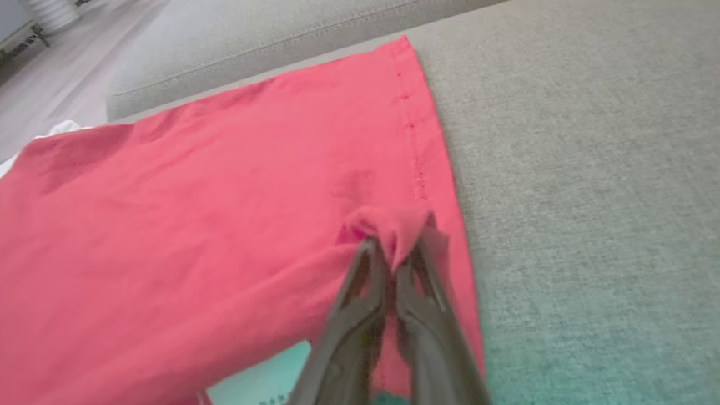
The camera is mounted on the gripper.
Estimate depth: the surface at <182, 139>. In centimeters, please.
26.7cm
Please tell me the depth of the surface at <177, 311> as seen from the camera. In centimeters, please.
15.8cm
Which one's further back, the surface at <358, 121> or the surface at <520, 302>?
the surface at <358, 121>
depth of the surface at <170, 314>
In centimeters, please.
15.8cm
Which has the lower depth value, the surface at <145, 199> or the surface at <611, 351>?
the surface at <611, 351>
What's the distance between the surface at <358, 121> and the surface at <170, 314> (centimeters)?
12.2cm
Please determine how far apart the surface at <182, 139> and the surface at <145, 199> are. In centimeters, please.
5.9cm
